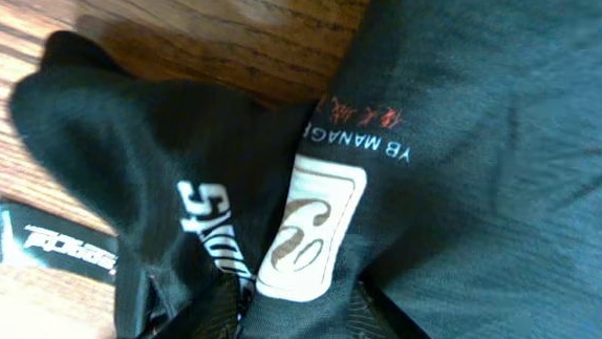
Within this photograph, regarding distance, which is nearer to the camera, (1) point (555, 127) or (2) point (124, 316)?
(1) point (555, 127)

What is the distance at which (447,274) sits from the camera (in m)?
0.097

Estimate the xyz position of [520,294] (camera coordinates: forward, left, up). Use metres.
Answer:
(0.098, -0.064, -0.036)

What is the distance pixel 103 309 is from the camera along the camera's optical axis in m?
0.141

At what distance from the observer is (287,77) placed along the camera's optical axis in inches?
2.97

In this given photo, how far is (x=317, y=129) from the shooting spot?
0.076m

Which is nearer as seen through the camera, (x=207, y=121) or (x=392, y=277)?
(x=207, y=121)

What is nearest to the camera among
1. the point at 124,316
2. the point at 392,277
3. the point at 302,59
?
the point at 302,59

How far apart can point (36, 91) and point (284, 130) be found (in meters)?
0.050

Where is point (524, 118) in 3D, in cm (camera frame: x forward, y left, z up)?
(7.4, -4.8, 1.1)

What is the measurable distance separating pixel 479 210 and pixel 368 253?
0.031 meters

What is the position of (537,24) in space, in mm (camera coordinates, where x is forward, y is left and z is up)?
(63, -44, 27)

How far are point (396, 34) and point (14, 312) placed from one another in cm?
19.8

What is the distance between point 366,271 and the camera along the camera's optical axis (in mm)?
98

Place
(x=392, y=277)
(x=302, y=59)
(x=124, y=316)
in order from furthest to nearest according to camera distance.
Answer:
(x=124, y=316) > (x=392, y=277) > (x=302, y=59)

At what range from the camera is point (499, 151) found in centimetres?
7.8

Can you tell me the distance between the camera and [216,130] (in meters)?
0.075

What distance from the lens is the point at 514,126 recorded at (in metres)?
0.075

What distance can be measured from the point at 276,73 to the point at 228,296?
5.4 centimetres

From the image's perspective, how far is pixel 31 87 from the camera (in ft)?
0.213

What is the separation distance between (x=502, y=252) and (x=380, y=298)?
40 mm

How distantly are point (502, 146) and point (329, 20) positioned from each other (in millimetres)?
48

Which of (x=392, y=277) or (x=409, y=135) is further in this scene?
(x=392, y=277)
